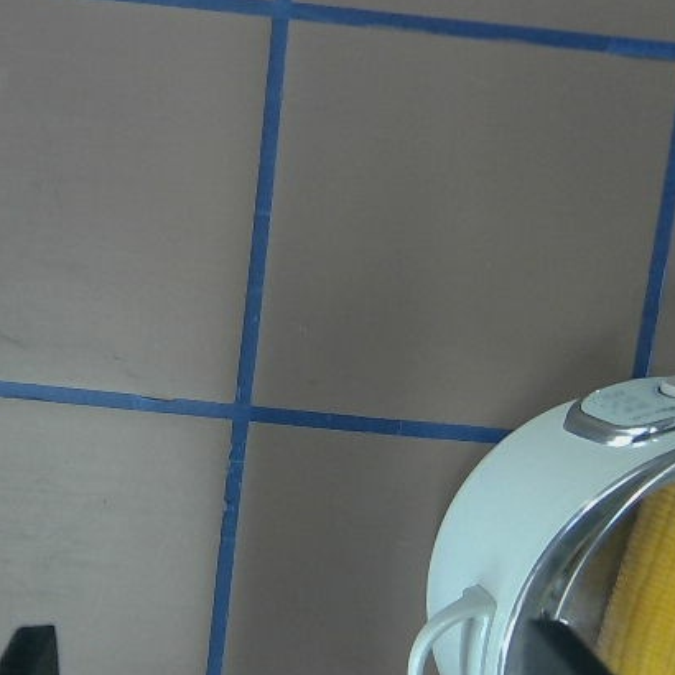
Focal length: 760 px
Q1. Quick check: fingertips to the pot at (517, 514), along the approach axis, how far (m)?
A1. 0.216 meters

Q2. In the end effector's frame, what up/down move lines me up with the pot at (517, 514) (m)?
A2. down: 0.039 meters

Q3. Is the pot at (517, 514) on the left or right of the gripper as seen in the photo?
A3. right

